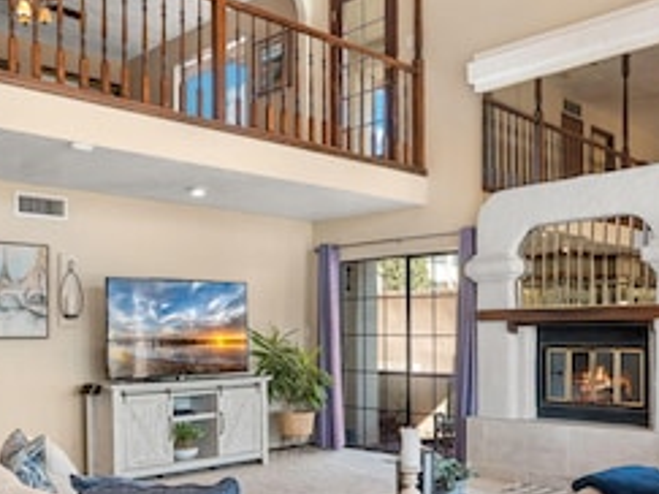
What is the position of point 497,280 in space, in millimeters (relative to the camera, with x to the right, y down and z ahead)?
(1244, 280, 5927)

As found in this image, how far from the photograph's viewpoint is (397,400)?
7.19 meters

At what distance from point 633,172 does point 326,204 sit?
244cm

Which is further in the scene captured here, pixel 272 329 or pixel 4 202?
pixel 272 329

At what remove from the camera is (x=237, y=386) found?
6522 millimetres

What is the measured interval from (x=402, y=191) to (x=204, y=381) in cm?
222

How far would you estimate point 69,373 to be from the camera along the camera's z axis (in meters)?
6.03

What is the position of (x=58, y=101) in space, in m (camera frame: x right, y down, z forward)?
(-1.51, -0.78, 4.45)

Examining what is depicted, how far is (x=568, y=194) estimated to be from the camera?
5.65 m

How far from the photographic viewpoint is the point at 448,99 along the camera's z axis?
6600 mm

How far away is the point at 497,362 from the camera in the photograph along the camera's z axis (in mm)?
5845

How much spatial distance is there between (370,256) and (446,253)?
82cm

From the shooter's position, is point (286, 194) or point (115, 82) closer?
point (286, 194)

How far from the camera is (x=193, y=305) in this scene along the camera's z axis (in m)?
6.53

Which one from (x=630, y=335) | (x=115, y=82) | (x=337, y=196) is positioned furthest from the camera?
(x=115, y=82)

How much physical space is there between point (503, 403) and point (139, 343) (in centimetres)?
283

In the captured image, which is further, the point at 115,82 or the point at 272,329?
the point at 115,82

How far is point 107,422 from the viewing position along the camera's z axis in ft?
19.7

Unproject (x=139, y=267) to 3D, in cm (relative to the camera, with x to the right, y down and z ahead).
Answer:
(-159, 20, 656)

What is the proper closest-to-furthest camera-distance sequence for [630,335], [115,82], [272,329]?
[630,335] → [272,329] → [115,82]

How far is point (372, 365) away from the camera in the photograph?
7433mm

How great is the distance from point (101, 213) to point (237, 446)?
2.21 metres

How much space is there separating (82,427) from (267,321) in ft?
6.69
